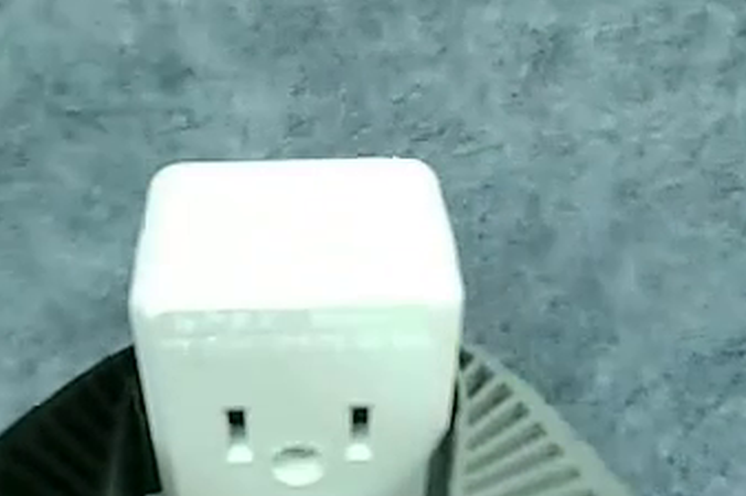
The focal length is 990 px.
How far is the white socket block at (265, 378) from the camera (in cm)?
10.8
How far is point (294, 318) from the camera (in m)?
0.103
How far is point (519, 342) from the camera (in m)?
0.148
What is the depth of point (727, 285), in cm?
14.7
